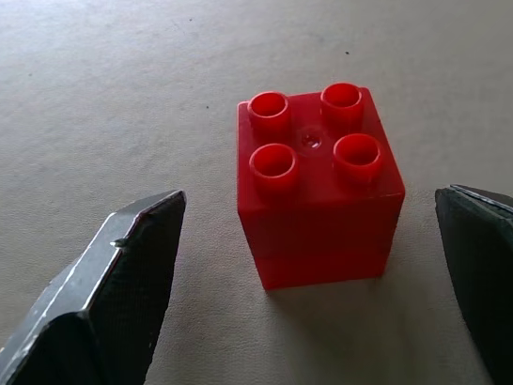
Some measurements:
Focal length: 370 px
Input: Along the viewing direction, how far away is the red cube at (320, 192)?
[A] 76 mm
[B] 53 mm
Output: A
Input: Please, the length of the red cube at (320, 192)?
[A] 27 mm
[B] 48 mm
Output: B
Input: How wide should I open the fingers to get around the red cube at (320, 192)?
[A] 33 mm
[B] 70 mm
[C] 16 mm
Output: A
